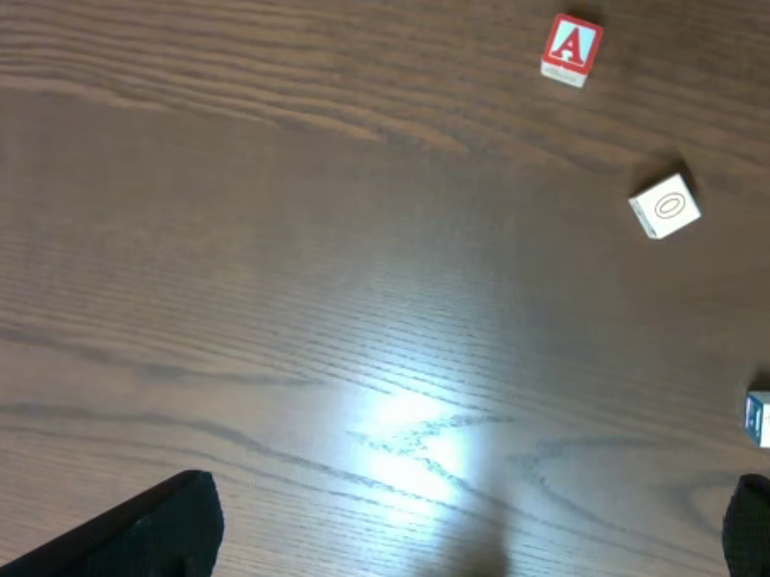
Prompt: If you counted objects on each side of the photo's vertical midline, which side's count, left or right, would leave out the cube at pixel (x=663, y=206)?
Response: left

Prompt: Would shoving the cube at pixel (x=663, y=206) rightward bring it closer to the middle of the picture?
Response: no

